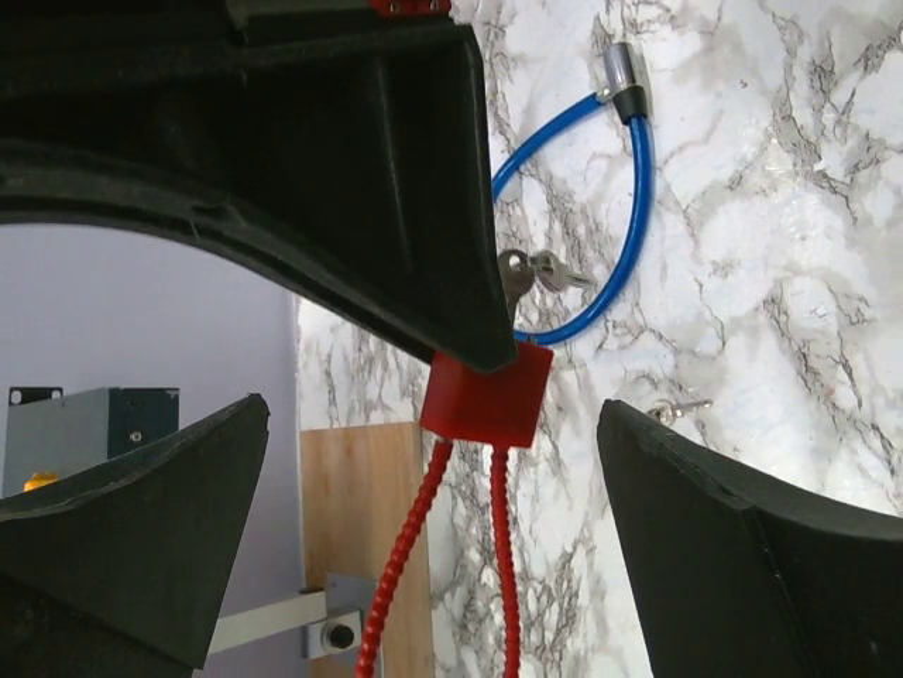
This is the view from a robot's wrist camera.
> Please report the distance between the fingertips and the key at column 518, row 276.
Close to 5.0 cm.
